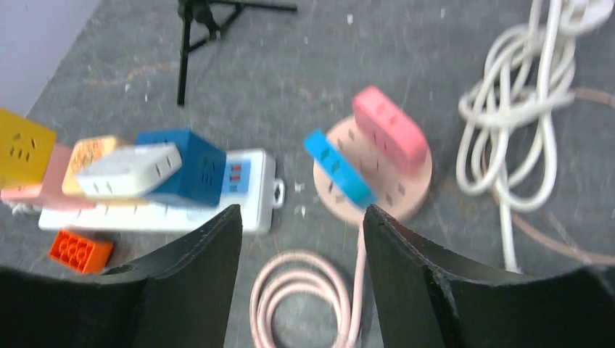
For the pink plastic plug seen at x=385, y=125 and the white power strip seen at x=152, y=217 to be equally far from the camera by moving only the pink plastic plug seen at x=385, y=125, should the pink plastic plug seen at x=385, y=125 go toward the camera or away from the camera? Return JSON. -> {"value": "away from the camera"}
Would shifting the round pale-pink plastic socket seen at x=400, y=190 a little to the right in the picture bring it closer to the white power strip seen at x=152, y=217 there? Return JSON. -> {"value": "no"}
If this photo were rotated 90 degrees counterclockwise, would the pink plastic plug seen at x=385, y=125 end up above or below the white power strip seen at x=152, y=217? Return JSON. -> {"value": "above"}
First claim: the white power strip seen at x=152, y=217 is nearer the camera than the pink plastic plug seen at x=385, y=125. Second claim: the pink plastic plug seen at x=385, y=125 is nearer the camera than the white power strip seen at x=152, y=217. Which is false, the first claim or the second claim? Return JSON. -> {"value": "the first claim"}
If the photo were flipped upside down, which of the white power strip seen at x=152, y=217 or the pink plastic plug seen at x=385, y=125 would end up nearer the top edge? Return JSON. -> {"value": "the white power strip"}
Panning which way, right or left, would carry the round pale-pink plastic socket seen at x=400, y=190 out of view before it ever reaches the centre? Return JSON. -> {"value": "left"}
